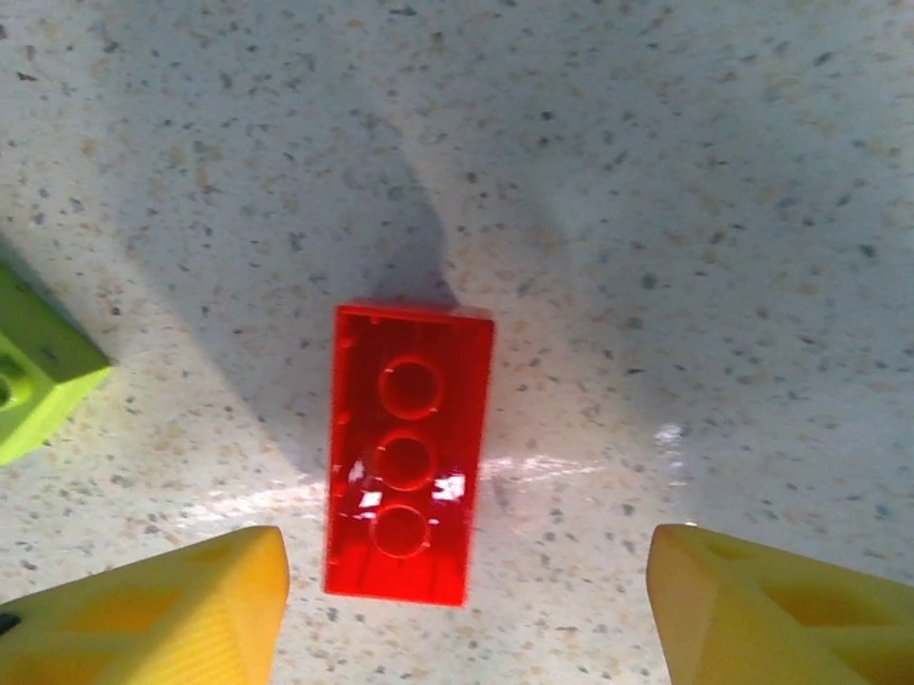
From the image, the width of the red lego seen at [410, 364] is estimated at 30 millimetres.
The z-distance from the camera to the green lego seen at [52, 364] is 121 millimetres.
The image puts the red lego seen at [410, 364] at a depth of 112 millimetres.
